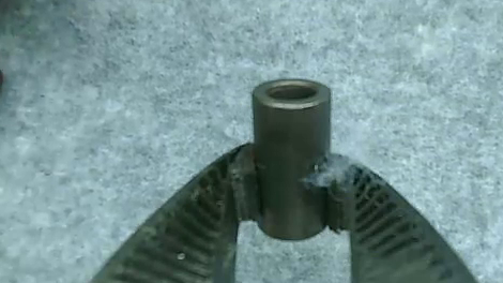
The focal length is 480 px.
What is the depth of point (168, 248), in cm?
8.8
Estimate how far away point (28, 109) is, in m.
0.159
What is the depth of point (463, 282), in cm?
8.2
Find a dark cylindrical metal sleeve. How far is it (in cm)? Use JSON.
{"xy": [292, 132], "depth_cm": 10.6}
